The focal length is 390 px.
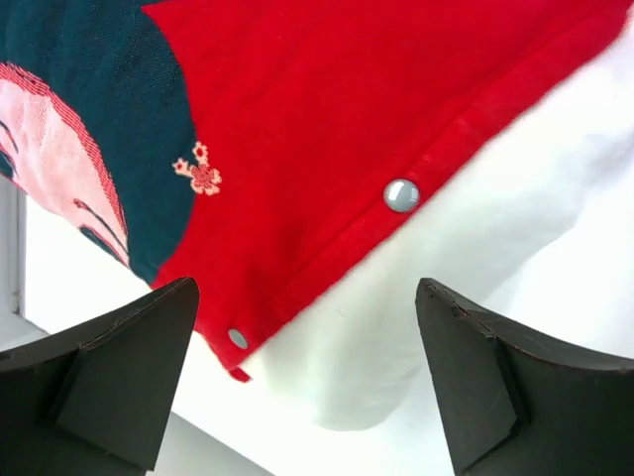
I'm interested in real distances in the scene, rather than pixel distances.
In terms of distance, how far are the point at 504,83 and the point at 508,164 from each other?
3.2 cm

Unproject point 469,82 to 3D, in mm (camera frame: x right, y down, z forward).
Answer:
(59, -63, 151)

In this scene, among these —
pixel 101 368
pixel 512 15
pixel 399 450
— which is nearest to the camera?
pixel 101 368

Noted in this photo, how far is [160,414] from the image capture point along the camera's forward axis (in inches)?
4.65

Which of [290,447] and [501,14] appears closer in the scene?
[501,14]

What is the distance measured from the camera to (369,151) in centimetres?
16.8

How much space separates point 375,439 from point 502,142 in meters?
0.355

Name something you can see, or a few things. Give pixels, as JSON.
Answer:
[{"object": "bare pillow", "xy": [475, 249]}]

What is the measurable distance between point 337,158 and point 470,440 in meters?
0.119

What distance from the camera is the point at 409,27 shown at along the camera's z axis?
0.149 meters

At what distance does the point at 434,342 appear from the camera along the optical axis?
127 mm

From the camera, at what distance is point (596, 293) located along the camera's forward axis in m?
0.297

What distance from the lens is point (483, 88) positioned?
150 millimetres

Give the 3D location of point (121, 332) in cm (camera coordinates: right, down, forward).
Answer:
(-4.9, 2.2, 9.4)

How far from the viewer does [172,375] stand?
0.417ft

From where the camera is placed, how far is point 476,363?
9.3 cm

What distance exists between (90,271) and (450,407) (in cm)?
51.2
